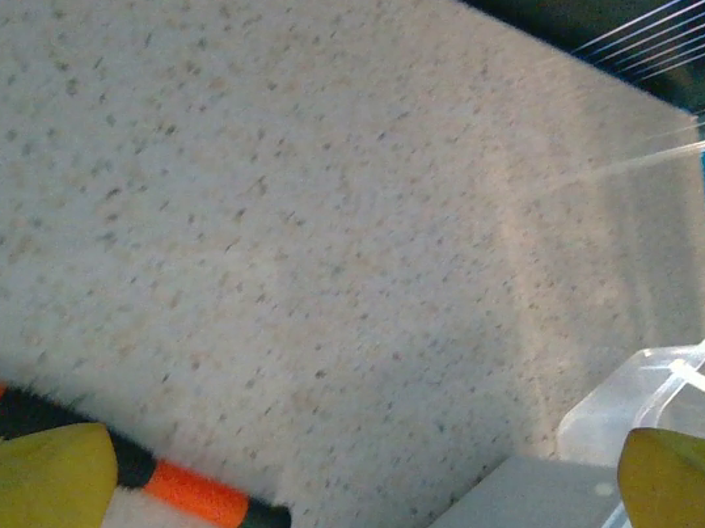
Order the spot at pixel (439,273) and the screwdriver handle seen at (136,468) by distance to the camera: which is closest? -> The screwdriver handle seen at (136,468).
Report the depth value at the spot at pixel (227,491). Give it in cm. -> ~15.3 cm.
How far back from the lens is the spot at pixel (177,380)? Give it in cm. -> ~15.8 cm.
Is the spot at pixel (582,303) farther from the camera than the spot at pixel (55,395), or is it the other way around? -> The spot at pixel (582,303).
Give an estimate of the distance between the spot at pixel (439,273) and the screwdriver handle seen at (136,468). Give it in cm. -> ~15.2 cm.
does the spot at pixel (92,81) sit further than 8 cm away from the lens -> Yes.
